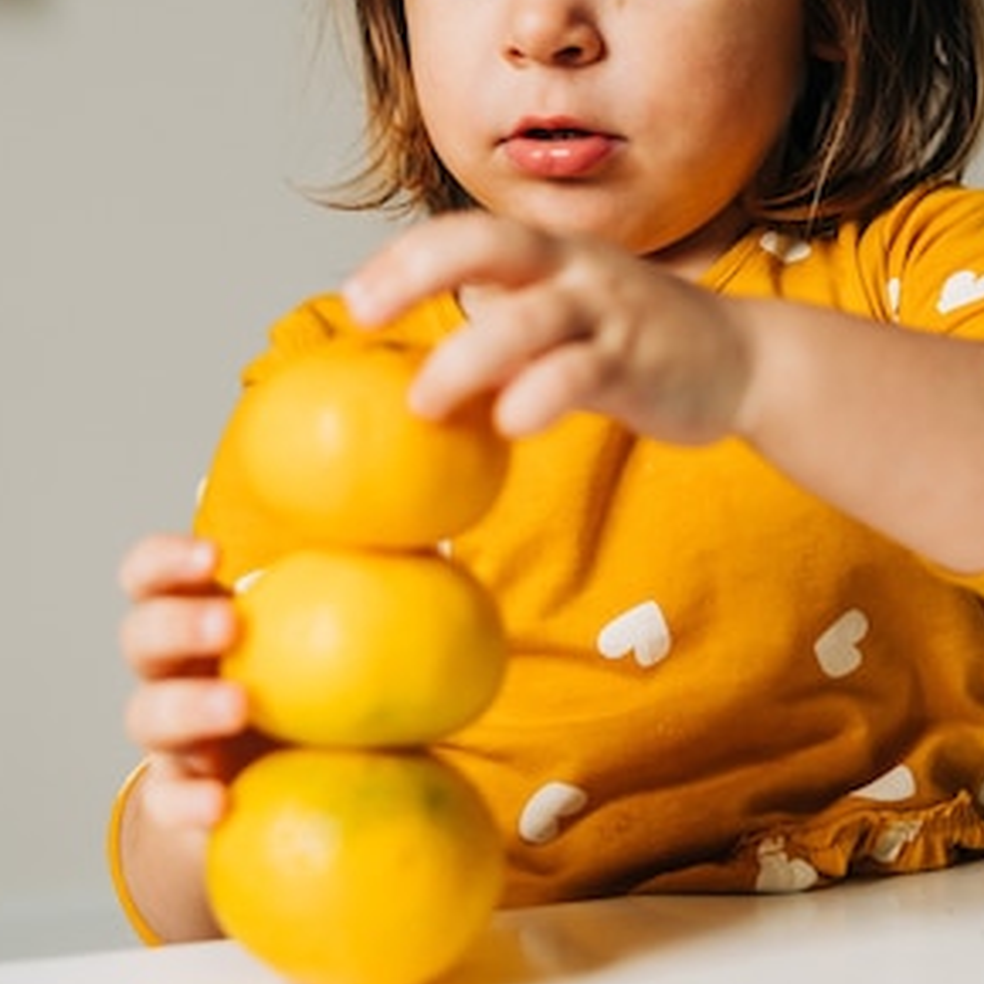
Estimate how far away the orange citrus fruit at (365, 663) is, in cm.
63.7
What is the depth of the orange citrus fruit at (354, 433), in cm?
64.0
